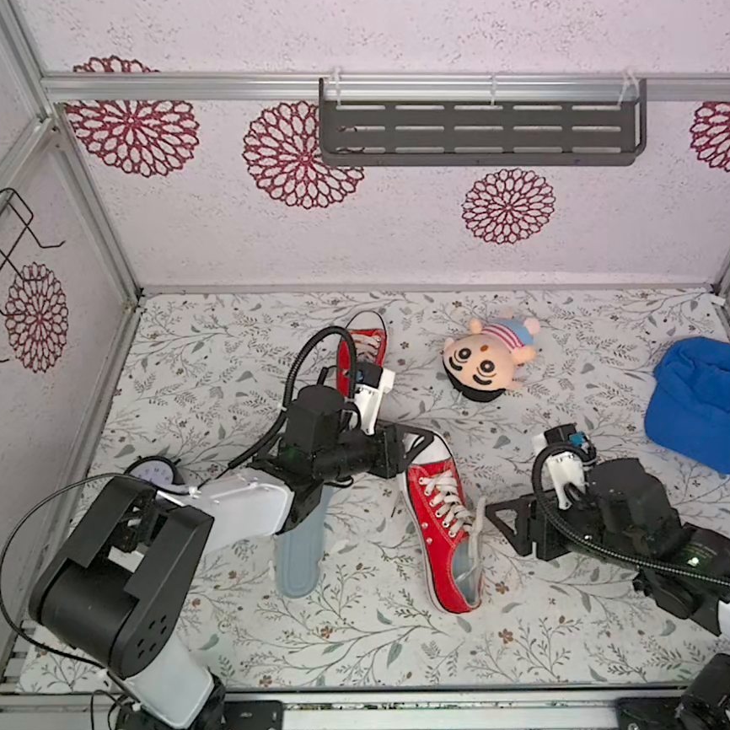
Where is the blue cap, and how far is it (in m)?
(709, 405), 1.023 m
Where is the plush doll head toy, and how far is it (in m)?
(480, 364), 1.017 m
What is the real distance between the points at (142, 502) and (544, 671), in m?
0.567
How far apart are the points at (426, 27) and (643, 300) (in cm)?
66.0
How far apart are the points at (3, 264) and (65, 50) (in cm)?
33.7
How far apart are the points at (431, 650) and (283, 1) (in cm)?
90.0
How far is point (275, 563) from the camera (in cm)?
89.0
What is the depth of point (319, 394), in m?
0.745
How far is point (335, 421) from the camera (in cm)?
73.5
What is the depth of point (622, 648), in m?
0.821
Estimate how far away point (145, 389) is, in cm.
109.0
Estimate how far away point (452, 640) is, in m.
0.832
